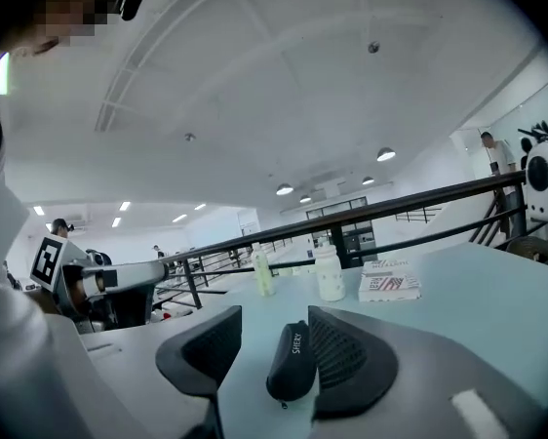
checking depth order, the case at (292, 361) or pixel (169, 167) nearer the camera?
case at (292, 361)
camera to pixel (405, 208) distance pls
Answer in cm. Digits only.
59
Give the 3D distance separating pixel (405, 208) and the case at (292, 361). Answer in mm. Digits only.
806
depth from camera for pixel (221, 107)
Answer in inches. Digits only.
93
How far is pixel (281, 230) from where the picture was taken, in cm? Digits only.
84
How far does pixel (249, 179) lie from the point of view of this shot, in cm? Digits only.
485
